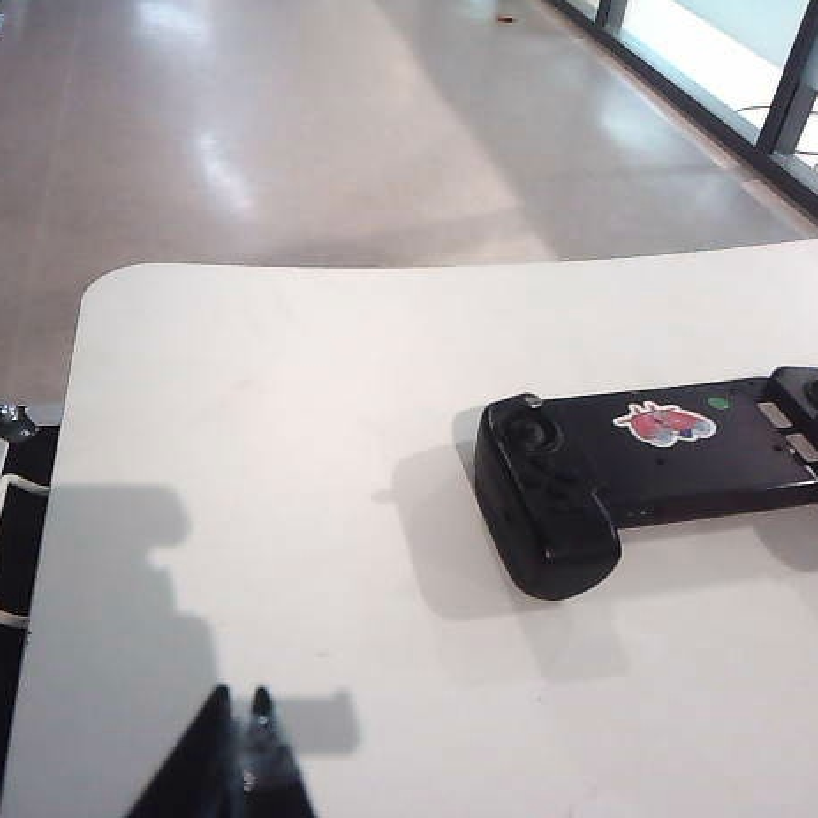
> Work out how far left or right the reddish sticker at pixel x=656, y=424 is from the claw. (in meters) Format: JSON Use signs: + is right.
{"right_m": 0.185}
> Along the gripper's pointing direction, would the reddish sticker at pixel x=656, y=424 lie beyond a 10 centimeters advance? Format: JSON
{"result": true}
